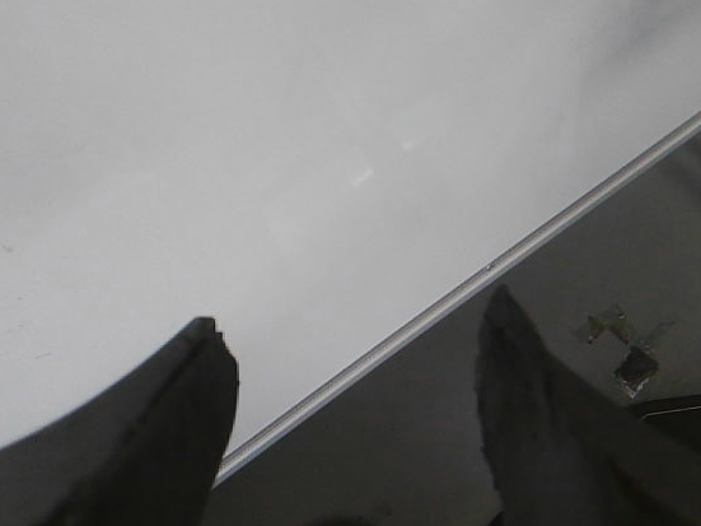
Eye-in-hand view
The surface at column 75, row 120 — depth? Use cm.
29.9

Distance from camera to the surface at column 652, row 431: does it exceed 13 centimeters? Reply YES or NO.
NO

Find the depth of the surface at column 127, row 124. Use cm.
31.0

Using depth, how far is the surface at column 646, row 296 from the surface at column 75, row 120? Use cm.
109.9

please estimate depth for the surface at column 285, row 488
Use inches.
44.8

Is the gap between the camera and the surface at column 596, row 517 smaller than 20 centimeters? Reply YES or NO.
YES

